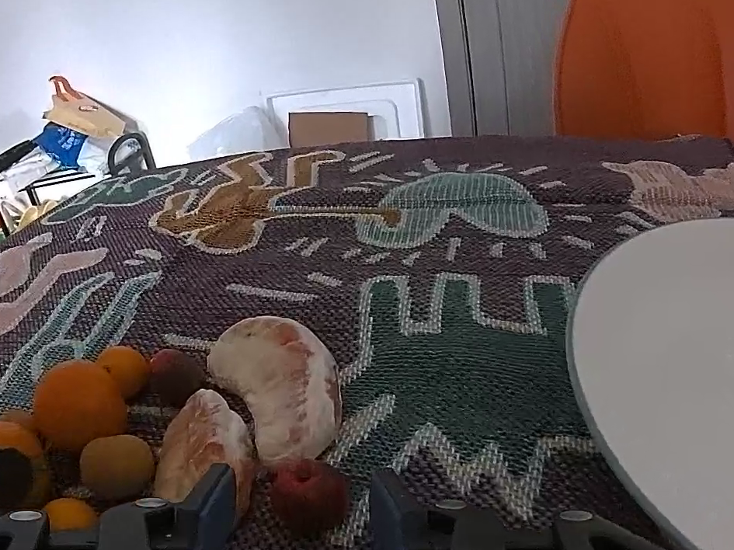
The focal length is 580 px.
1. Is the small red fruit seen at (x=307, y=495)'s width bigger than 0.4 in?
yes
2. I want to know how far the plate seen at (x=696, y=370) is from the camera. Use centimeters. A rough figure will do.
19 cm
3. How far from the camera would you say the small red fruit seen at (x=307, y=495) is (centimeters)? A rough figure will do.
17 cm
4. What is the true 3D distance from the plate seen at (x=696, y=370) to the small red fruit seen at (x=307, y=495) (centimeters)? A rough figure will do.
15 cm
